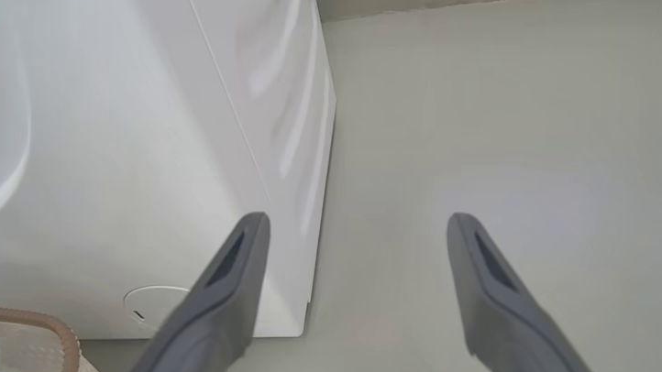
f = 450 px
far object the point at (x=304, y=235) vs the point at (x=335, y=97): the point at (x=335, y=97)
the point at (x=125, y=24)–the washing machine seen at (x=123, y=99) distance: 5 centimetres
